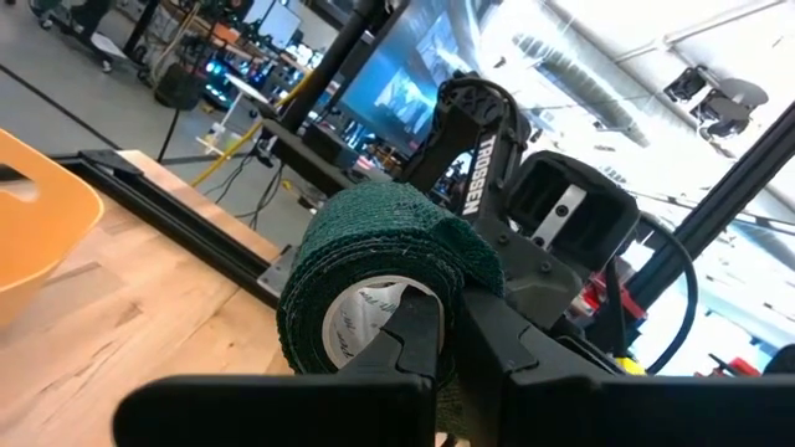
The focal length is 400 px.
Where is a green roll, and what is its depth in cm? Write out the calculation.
Pixel: (381, 236)
Edges: (280, 301), (475, 233)
Size in pixels = √((475 - 280)² + (301 - 233)²) = 207 px
True size ≈ 5.2 cm
Distance from the camera = focal length × true size / size in pixels = 400 × 5.2 / 207 = 10.0 cm
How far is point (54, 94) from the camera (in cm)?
263.2
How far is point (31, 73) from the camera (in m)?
2.669
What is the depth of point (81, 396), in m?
0.314
